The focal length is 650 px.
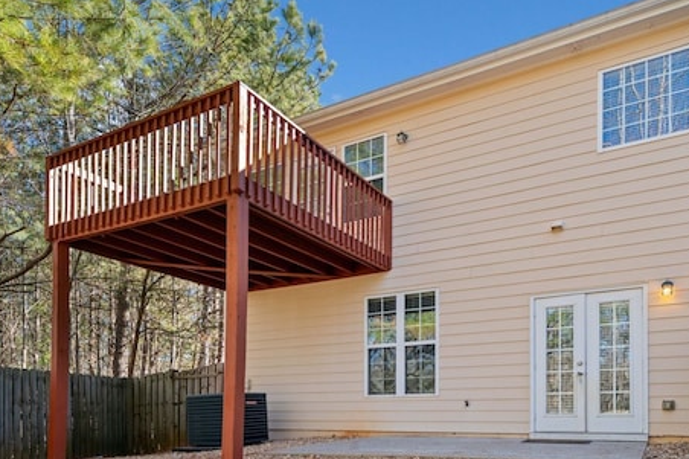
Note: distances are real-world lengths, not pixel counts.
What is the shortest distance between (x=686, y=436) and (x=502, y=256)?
9.56 feet

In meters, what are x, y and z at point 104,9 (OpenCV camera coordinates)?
(-1.93, -1.78, 5.41)

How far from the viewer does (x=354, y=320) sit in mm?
9633

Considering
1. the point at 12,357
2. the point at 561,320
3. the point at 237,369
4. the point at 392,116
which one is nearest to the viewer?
the point at 237,369

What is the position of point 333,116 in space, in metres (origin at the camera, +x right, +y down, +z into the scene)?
(-0.17, -1.75, 10.08)

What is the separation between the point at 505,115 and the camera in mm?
8422

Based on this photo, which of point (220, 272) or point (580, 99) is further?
point (220, 272)

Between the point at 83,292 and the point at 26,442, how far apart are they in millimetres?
11053

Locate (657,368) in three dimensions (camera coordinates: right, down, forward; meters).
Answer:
(3.39, 1.50, 6.78)

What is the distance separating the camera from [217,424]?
28.8 ft

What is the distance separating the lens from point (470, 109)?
28.8 feet

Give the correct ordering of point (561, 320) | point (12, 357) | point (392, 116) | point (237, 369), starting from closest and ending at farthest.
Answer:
1. point (237, 369)
2. point (561, 320)
3. point (392, 116)
4. point (12, 357)

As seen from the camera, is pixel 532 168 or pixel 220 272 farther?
pixel 220 272

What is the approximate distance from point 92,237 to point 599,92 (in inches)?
254

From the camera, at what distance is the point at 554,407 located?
747 cm

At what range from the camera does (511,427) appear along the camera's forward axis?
7809mm

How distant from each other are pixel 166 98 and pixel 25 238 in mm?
3711

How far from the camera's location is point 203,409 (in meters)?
8.88

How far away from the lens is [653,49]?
7293 mm

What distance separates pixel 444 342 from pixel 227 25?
25.0 ft

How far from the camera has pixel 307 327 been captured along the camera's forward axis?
1020 centimetres

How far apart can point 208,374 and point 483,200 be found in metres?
5.53

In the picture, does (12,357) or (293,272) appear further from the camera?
(12,357)
